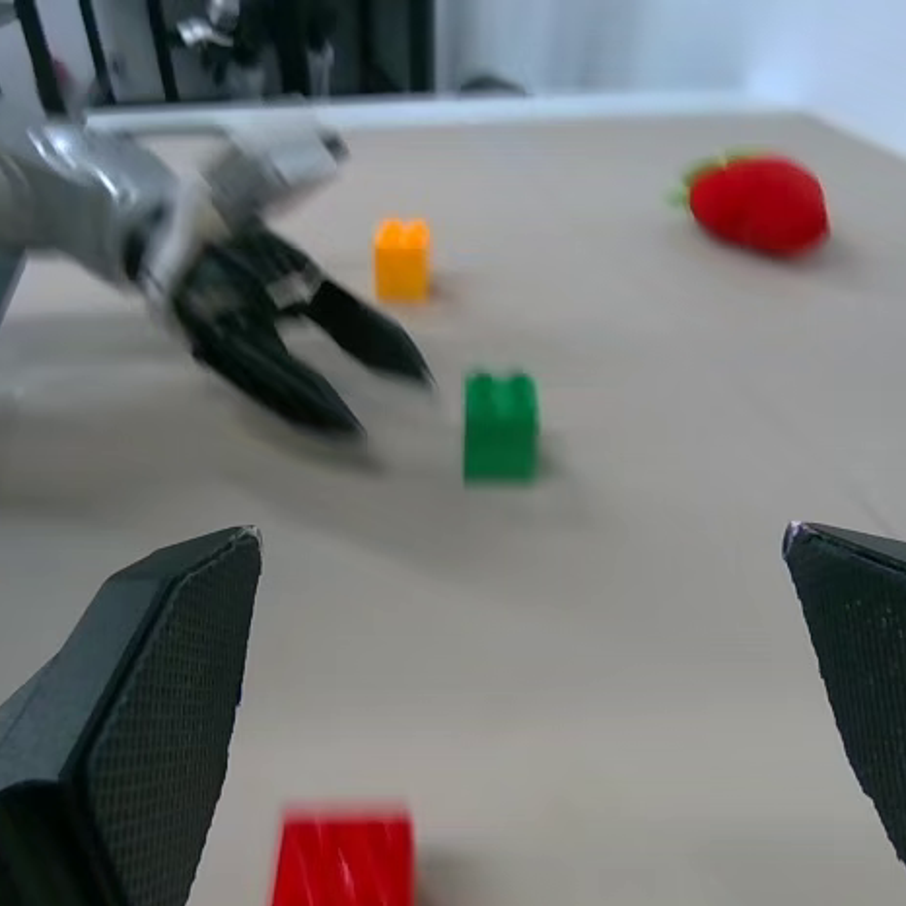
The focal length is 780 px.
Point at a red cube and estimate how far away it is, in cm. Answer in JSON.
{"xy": [341, 877], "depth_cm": 16.5}
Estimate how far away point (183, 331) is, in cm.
32.9
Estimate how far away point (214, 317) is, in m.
0.322
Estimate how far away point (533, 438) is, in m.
0.310
